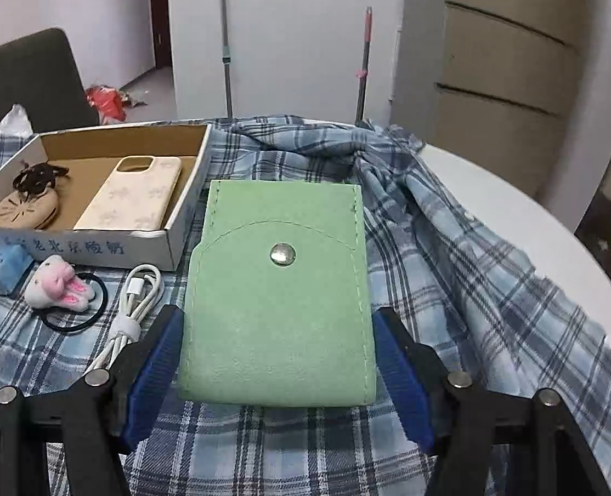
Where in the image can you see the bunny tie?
(58,290)

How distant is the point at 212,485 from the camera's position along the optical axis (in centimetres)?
13.1

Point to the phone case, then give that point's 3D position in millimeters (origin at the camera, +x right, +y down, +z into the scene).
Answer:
[133, 195], at (-149, -45, 264)

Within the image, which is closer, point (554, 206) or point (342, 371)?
point (342, 371)

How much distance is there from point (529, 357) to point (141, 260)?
0.962ft

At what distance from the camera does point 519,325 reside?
0.219m

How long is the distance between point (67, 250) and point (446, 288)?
0.280 meters

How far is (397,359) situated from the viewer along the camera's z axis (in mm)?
94

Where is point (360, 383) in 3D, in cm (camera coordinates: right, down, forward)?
(2.0, 4.7, 11.0)

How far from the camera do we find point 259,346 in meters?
0.113

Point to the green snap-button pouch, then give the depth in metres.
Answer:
[276,302], 0.122 metres

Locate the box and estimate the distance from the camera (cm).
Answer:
[171, 235], 21.6 cm

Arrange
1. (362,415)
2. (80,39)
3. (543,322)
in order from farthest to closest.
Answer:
1. (80,39)
2. (543,322)
3. (362,415)

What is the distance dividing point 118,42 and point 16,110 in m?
3.100

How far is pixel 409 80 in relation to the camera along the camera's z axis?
1065mm

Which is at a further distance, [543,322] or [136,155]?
[136,155]

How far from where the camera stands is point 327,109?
4.454ft

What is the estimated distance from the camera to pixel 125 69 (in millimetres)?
2791

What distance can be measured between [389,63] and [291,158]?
3.785 ft

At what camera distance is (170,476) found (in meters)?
0.131

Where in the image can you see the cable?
(136, 304)

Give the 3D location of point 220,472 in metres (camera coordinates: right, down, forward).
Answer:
(-0.039, 0.113, 0.136)
